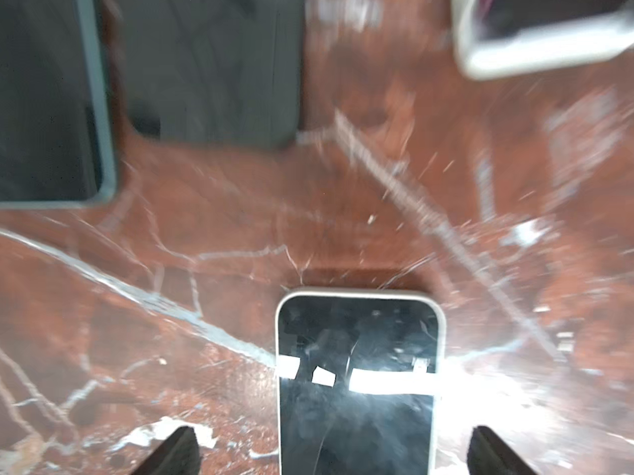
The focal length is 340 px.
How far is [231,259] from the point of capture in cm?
15.4

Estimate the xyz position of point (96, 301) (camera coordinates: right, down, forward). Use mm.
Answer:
(-103, 29, 164)

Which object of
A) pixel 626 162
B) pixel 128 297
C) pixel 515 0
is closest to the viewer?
pixel 515 0

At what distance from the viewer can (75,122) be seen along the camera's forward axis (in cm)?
14.4

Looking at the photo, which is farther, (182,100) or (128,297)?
(128,297)

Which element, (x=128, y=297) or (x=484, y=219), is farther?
(x=128, y=297)

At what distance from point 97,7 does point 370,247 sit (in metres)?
0.138

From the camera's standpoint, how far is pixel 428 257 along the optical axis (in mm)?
145

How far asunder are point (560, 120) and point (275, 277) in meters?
0.132

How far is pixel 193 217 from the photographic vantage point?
0.153 meters

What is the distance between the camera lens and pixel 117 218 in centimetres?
15.7

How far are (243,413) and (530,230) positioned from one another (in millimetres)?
153

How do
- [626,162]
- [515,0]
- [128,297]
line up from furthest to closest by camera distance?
[128,297] > [626,162] > [515,0]

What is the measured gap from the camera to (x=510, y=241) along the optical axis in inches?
5.51

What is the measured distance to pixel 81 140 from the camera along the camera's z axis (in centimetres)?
14.5

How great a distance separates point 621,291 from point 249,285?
0.532 ft

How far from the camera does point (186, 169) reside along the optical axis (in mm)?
150

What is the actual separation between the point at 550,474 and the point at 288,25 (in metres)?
0.219

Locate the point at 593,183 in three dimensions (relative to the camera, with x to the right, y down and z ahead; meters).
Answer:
(0.113, -0.021, 0.133)

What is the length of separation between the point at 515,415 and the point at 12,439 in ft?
0.833

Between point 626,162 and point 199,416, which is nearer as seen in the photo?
point 626,162

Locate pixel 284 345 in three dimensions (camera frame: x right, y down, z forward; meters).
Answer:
(-0.014, 0.045, 0.147)

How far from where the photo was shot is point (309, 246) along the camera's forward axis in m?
0.149
